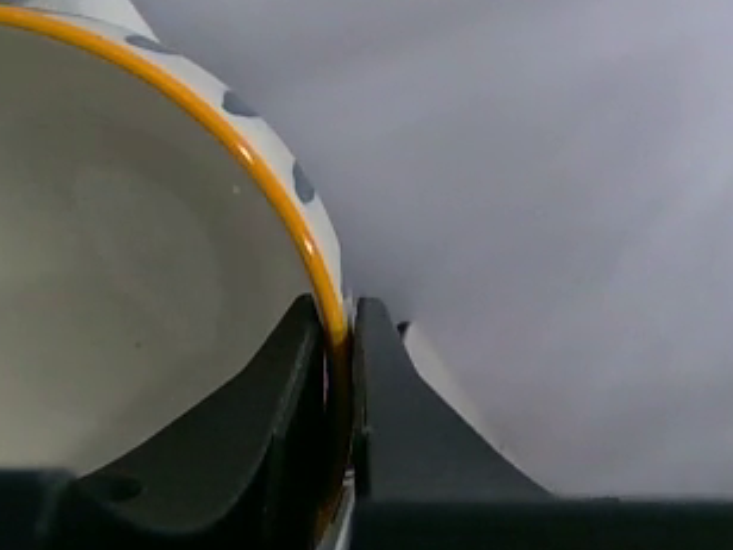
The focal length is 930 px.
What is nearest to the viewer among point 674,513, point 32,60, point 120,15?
point 674,513

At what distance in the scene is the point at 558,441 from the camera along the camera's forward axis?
0.764 m

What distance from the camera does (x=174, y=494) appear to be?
74 mm

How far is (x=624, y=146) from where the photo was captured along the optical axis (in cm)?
64.3

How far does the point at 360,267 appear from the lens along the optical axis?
0.722m

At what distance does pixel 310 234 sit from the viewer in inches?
5.08

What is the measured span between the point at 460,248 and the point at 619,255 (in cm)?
11.7

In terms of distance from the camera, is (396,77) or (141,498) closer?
(141,498)

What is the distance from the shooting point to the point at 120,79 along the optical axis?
0.481 ft

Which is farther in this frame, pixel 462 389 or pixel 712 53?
pixel 462 389

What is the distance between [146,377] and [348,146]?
511 millimetres

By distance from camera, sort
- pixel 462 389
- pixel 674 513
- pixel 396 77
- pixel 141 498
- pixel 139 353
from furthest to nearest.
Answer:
pixel 462 389 > pixel 396 77 > pixel 139 353 > pixel 141 498 > pixel 674 513

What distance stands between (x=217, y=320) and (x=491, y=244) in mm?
535

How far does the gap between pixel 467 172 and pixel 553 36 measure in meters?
0.115

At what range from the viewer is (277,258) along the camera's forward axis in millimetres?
158

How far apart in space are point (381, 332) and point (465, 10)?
0.533m

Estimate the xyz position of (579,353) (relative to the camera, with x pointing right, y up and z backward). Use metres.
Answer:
(0.164, -0.060, -0.723)

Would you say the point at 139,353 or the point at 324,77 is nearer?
the point at 139,353

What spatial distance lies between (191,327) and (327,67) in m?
0.503

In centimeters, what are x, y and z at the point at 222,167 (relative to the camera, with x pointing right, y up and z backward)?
(-2.4, 1.8, -15.6)

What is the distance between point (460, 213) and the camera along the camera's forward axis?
68.7cm

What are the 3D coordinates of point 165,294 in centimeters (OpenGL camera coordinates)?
(-3.8, -0.3, -17.7)

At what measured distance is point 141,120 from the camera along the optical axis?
0.155 meters
